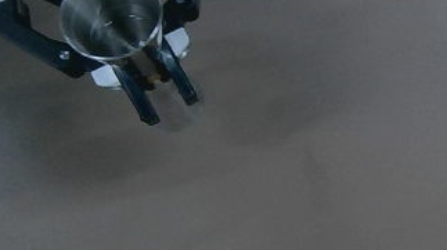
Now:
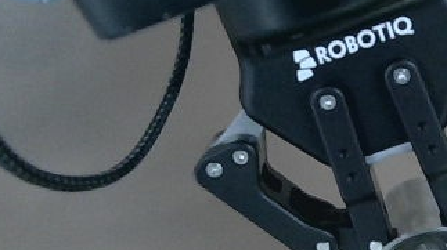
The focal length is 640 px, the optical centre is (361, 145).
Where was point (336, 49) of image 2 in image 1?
moved
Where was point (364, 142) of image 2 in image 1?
moved
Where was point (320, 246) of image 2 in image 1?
moved
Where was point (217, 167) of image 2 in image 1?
moved
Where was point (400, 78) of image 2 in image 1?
moved
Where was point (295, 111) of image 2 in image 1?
moved
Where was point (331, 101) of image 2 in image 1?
moved
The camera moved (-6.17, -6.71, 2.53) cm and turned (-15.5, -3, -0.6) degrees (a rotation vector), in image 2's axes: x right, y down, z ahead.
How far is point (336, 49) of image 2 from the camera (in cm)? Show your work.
Match in image 1: it moved, so can't triangulate
Depth: about 18.9 cm
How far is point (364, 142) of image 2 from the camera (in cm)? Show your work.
Match in image 1: it moved, so can't triangulate
Depth: about 20.6 cm
